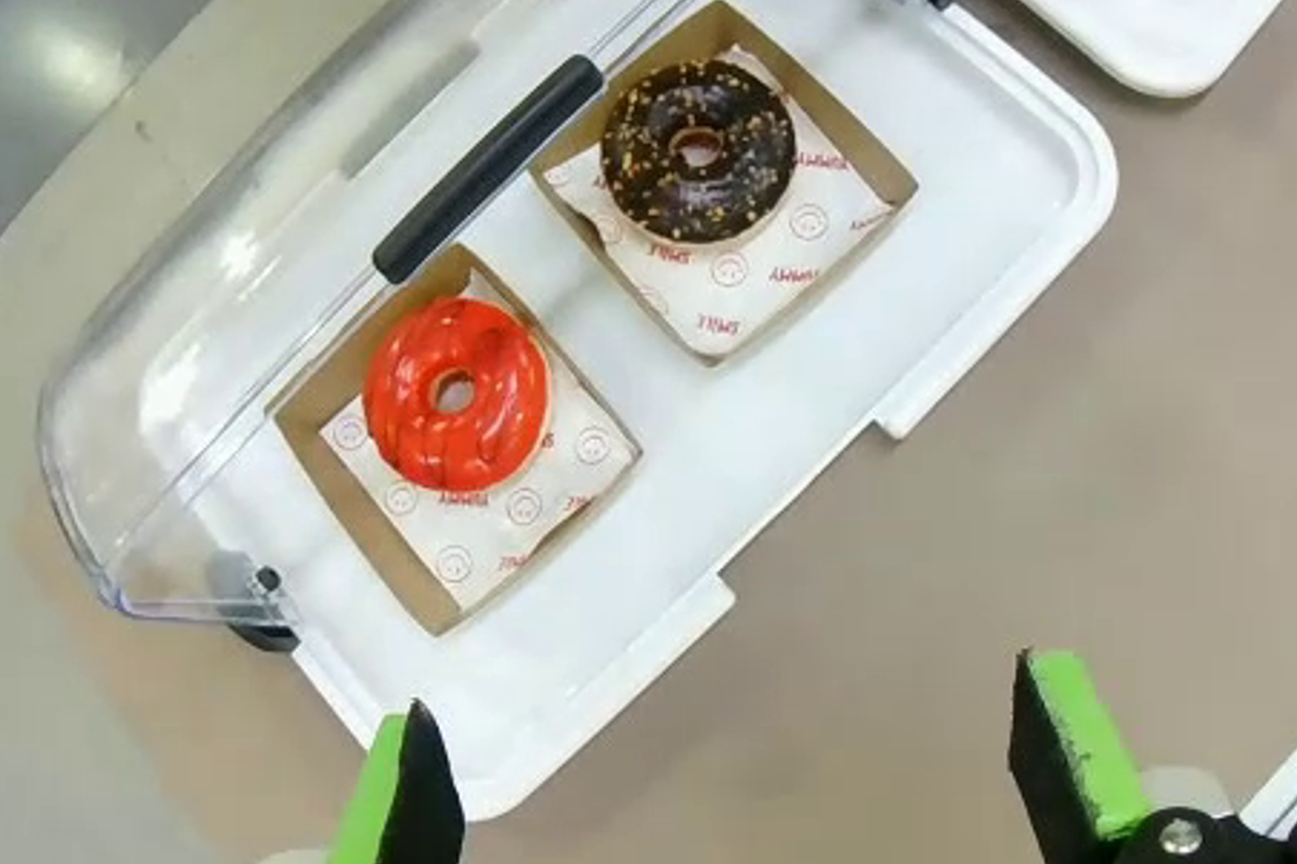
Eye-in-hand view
Width-wise, the chocolate donut located at (698, 150) comes in at 0.090 m.
From the viewpoint of this photo, the brown cardboard box located at (876, 159) is 0.469 m away.
